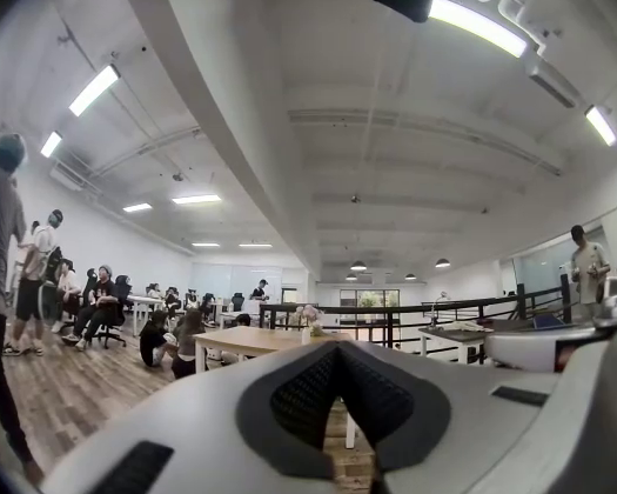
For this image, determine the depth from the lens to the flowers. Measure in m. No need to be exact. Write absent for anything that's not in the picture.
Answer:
1.2 meters
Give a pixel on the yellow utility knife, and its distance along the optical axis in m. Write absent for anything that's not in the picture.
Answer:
absent
